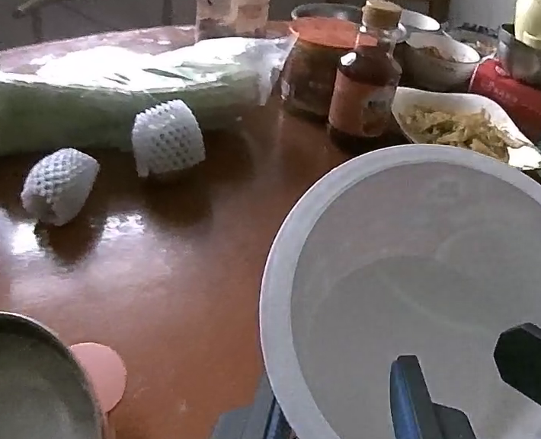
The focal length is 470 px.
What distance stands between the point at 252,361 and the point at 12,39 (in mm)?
1319

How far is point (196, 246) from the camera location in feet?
1.17

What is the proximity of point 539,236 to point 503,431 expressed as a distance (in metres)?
0.07

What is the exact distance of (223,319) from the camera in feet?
1.01

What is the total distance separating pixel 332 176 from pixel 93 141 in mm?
343

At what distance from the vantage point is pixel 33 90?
37.6 cm

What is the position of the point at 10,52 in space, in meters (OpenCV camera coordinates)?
(-0.431, -0.271, 0.643)

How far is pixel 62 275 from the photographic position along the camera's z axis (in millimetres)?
325

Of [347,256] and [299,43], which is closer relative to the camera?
[347,256]

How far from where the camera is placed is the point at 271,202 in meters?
0.40

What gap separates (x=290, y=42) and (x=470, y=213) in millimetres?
356

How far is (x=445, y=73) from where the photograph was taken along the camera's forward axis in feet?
1.86

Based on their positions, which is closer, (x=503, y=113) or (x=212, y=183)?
(x=212, y=183)

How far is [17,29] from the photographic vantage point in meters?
1.15

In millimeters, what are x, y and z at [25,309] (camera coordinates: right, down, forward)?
(-178, 60, 300)

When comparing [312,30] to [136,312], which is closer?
[136,312]

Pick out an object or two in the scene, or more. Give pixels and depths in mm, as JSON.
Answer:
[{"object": "desk", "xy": [200, 281], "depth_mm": 330}]

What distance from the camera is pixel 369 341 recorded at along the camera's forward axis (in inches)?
5.83
